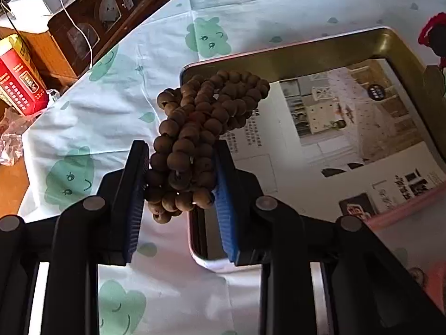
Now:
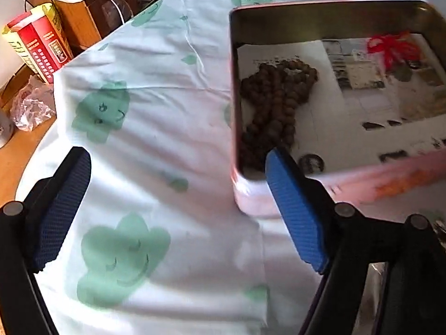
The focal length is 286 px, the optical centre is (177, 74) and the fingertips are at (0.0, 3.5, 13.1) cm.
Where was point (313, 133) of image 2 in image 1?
[273, 186]
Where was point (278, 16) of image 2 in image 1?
[230, 66]
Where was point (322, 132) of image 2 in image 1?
[282, 184]
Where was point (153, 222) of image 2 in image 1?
[129, 286]
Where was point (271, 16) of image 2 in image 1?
[223, 68]
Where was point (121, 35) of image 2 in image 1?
[80, 92]
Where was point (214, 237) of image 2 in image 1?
[185, 294]
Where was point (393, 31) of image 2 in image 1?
[355, 60]
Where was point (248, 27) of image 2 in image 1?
[201, 81]
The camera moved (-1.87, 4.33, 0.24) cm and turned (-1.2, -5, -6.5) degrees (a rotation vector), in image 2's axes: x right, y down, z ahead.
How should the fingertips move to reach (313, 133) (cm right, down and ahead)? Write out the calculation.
In image 1: (273, 186)
Lens distortion: too large to triangulate
Depth ~ 17.3 cm
Right of the camera ~ 9.1 cm
Down from the camera ~ 3.9 cm
Offset = (right, down, depth) - fingertips = (9.1, 3.9, 17.3) - (0.0, 3.5, 13.1) = (9.1, 0.4, 4.2) cm
Would closing now pinch that exact spot? no
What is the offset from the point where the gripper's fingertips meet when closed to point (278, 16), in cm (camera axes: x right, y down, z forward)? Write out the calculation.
In image 1: (230, 66)
Lens distortion: too large to triangulate
Depth ~ 22.0 cm
Right of the camera ~ 8.3 cm
Down from the camera ~ -4.8 cm
Offset = (right, down, depth) - fingertips = (8.3, -4.8, 22.0) - (0.0, 3.5, 13.1) = (8.3, -8.3, 8.9) cm
Would closing now pinch that exact spot? no
